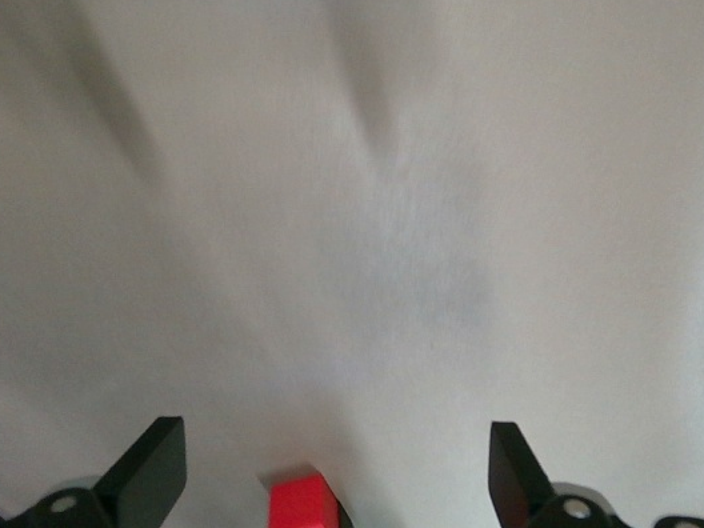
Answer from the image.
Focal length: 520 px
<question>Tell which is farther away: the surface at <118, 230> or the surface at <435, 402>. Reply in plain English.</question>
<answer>The surface at <435, 402> is more distant.</answer>
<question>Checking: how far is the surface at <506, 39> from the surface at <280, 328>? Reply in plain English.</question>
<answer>approx 15.9 cm</answer>
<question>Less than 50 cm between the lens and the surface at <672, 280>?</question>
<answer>yep</answer>
